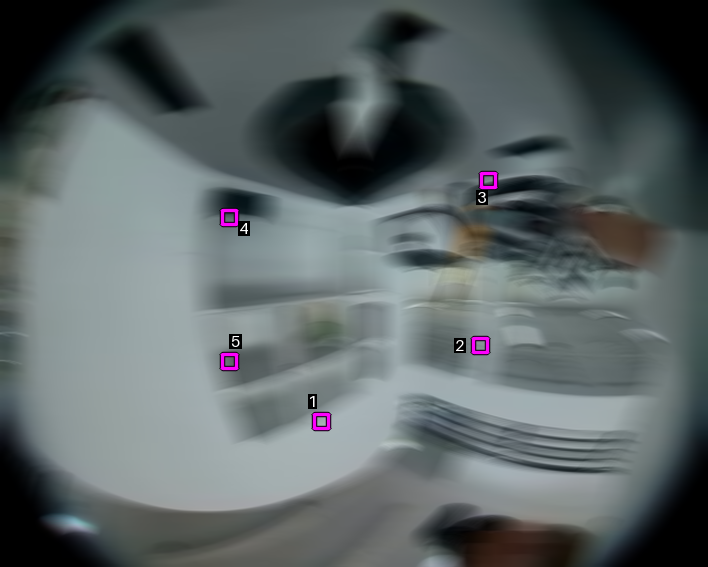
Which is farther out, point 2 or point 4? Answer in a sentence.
Point 2 is further away.
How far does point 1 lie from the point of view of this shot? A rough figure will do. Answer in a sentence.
That's 40 in.
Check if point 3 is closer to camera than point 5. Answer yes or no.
no
